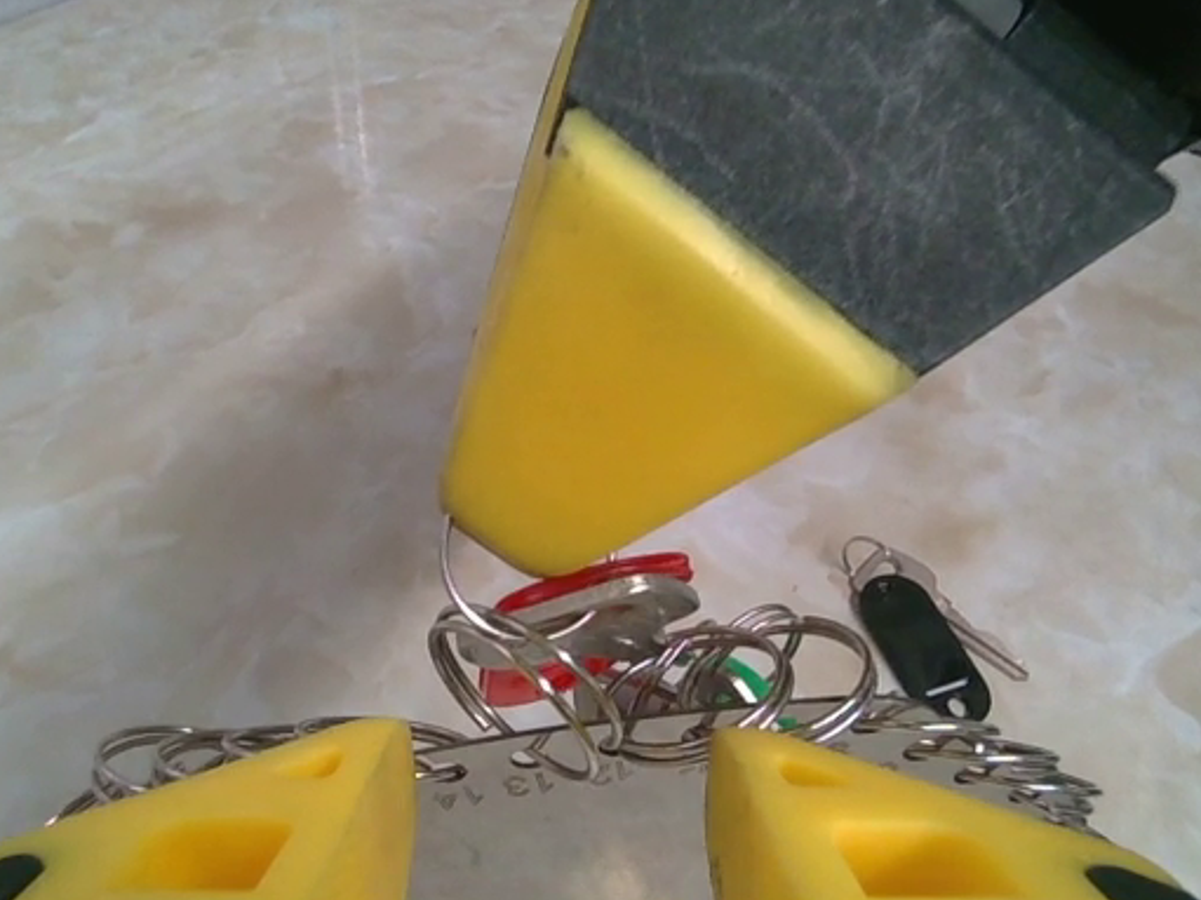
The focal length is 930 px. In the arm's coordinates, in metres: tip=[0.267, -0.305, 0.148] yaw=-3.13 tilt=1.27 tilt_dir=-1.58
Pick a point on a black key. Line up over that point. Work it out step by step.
Black key: at (920, 649)
Spot straight below the gripper: below the image
Offset right in the image ≈ 0.109 m
Offset up in the image ≈ 0.103 m
Image right, in the arm's axes = (cos(yaw), sin(yaw)) = (cos(-3.13), sin(-3.13)) = (-1.000, -0.012)
Image up, in the arm's axes = (-sin(yaw), cos(yaw)) = (0.012, -1.000)
Move = offset right * image right + offset up * image up = 0.109 * (-1.000, -0.012) + 0.103 * (0.012, -1.000) = (-0.108, -0.104) m
Target = tip + move = (0.267, -0.305) + (-0.108, -0.104) = (0.159, -0.409) m
Length of the move = sqrt((-0.108)^2 + (-0.104)^2) = 0.150 m
Lined up before moving (within 0.02 m)? 0.150 >= 0.02, so no
